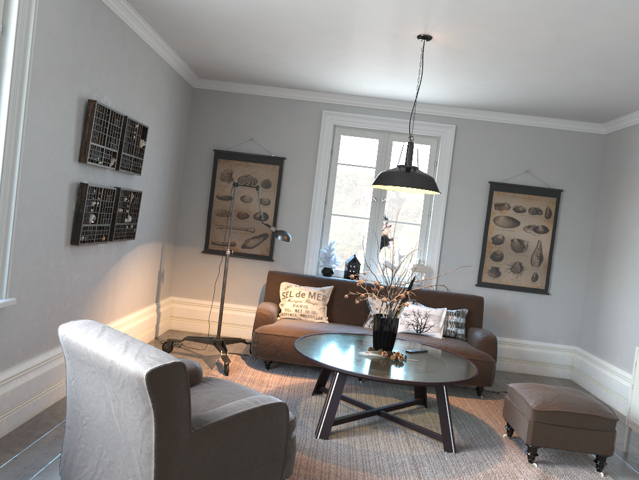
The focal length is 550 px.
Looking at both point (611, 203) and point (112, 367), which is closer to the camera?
point (112, 367)

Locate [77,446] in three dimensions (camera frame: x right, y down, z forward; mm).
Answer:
(-1078, 935, 2467)

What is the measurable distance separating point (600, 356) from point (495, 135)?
8.16ft

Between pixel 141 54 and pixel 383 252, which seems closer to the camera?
pixel 141 54

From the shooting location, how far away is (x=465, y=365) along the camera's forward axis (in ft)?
12.8

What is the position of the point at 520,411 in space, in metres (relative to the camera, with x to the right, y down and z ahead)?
(1.30, 1.13, 3.58)

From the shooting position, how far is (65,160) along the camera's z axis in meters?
3.44

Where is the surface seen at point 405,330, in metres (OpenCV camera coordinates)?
(0.79, 0.87, 5.09)

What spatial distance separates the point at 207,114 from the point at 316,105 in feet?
3.90

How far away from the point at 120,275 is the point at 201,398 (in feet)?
7.05

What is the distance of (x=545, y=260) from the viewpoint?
19.5ft

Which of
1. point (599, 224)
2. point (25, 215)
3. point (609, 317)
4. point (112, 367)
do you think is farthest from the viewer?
point (599, 224)

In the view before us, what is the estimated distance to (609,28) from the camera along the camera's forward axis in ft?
11.0

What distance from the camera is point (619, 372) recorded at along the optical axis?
5.05 metres

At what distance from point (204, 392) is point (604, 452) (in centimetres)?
247

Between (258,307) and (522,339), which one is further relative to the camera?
(522,339)

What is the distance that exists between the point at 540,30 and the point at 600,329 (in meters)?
3.32

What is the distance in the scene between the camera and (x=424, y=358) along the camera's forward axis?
13.0 feet

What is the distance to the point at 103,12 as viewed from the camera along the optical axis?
12.2 feet

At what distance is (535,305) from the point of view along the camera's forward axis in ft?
19.6

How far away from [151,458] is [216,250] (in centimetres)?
407

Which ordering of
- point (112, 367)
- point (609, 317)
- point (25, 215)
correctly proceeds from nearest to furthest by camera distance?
point (112, 367)
point (25, 215)
point (609, 317)

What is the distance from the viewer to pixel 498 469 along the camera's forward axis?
3344mm
